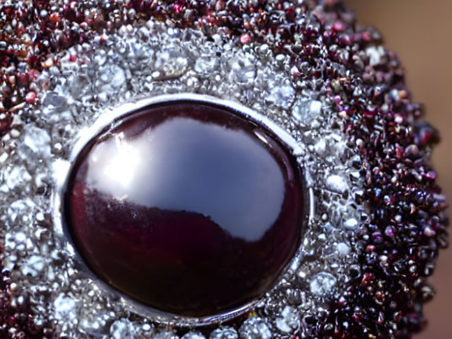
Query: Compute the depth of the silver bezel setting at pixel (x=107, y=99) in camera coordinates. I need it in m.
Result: ~0.059 metres
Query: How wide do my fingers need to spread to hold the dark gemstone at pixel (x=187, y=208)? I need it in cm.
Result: ~1.0 centimetres
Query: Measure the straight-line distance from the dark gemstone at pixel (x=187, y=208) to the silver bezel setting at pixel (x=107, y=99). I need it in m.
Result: ~0.007 metres
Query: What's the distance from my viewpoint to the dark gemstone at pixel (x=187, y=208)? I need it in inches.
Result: ~2.2 inches
